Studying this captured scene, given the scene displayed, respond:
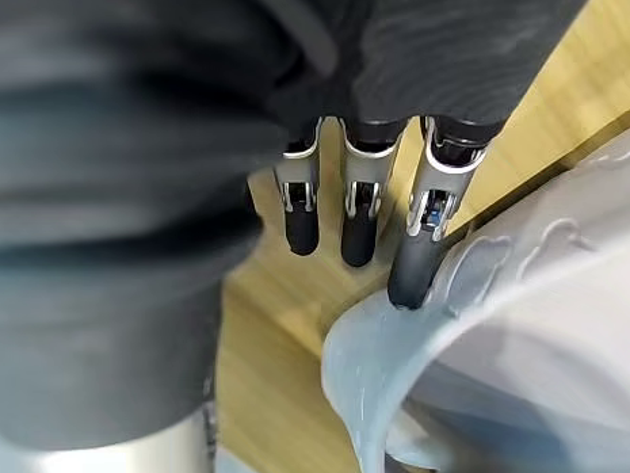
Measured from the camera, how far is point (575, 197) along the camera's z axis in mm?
107

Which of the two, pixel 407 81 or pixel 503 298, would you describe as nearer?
pixel 407 81

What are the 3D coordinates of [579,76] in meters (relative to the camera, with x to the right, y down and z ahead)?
(0.095, -0.057, 0.149)

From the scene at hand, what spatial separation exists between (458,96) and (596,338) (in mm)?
99

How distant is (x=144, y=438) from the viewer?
51mm

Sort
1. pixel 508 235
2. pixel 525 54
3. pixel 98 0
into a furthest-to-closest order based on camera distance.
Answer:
pixel 508 235 → pixel 525 54 → pixel 98 0

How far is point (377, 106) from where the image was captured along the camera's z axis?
0.07 metres

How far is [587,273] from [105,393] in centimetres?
11.2

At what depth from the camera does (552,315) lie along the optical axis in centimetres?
13.1

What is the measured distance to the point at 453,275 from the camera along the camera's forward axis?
4.97 inches

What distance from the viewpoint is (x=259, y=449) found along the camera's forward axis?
228 mm

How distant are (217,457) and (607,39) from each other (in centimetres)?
26.6

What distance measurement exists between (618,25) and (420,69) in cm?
12.8

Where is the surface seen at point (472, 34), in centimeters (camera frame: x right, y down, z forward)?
(2.2, -2.8, 5.8)

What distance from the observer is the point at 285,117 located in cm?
6.3

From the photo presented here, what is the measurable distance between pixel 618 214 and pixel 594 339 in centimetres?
4.8

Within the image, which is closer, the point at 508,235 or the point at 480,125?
the point at 480,125

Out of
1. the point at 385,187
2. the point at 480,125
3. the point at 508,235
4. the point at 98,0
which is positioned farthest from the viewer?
the point at 385,187

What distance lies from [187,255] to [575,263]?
3.77 inches

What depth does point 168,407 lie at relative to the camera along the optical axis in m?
0.05

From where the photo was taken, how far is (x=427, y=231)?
12.5 cm

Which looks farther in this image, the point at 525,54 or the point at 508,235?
the point at 508,235

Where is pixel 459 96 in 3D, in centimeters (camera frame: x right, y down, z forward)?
(2.5, -2.4, 7.2)
